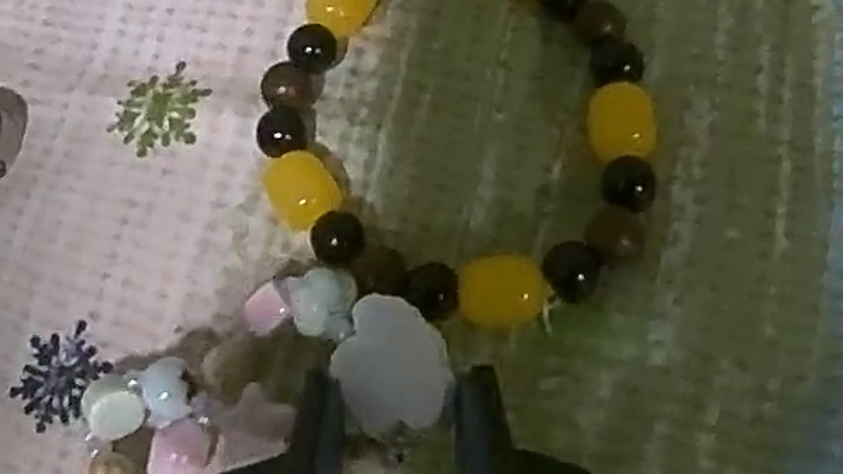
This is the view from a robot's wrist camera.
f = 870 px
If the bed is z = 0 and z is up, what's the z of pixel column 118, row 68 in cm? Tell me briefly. It's 0.0 cm up.
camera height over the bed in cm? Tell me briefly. It's 14.2 cm up.
